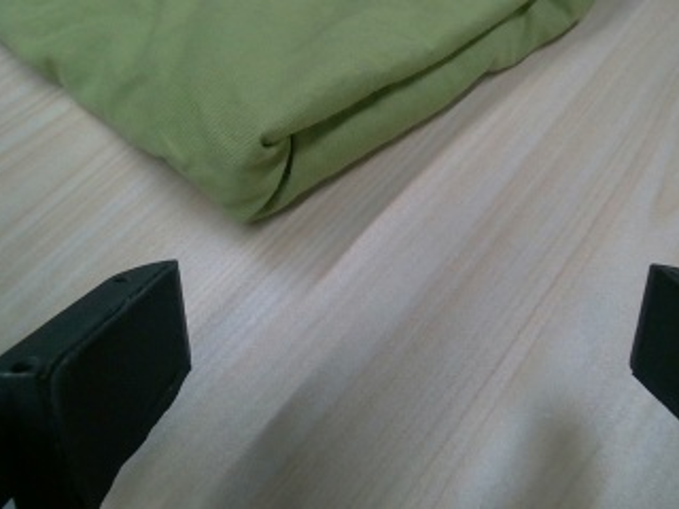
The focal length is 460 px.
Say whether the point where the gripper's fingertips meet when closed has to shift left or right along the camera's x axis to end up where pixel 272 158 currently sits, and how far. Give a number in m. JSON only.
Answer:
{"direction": "left", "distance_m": 0.034}

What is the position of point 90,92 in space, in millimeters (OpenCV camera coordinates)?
(-90, -59, 172)

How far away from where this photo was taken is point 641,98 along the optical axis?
155 mm

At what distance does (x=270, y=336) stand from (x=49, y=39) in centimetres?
14.7

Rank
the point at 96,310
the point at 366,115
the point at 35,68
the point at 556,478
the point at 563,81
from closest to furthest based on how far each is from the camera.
the point at 96,310
the point at 556,478
the point at 366,115
the point at 563,81
the point at 35,68

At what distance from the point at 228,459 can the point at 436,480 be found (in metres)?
0.05

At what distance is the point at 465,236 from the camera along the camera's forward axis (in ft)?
0.45

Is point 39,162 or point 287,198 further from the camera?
point 39,162

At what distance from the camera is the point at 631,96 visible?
0.16 meters

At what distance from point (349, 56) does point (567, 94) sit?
84 millimetres

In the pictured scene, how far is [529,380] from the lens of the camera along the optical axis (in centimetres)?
11.4

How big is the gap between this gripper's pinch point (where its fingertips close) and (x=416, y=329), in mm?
18

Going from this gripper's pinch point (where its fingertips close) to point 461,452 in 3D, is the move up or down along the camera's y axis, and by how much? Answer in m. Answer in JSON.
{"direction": "down", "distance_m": 0.040}

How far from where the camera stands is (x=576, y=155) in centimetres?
14.6

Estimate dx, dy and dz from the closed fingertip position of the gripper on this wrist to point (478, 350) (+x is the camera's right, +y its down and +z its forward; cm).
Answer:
(2.0, 1.8, 0.7)

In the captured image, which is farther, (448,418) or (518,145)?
(518,145)

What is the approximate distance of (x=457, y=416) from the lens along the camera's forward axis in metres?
0.11

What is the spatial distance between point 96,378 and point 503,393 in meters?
0.09

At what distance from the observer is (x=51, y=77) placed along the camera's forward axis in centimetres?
18.6

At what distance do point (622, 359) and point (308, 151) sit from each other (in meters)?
0.10

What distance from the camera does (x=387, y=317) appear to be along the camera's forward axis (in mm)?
127

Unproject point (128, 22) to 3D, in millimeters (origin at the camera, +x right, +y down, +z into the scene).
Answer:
(-76, -84, 170)

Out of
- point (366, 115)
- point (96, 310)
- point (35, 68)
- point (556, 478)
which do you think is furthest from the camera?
point (35, 68)

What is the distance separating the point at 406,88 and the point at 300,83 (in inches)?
1.44

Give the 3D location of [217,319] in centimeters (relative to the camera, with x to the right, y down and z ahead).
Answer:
(-3.4, 1.8, 13.3)

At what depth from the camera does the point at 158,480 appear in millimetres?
113

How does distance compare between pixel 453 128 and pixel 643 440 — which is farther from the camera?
pixel 453 128
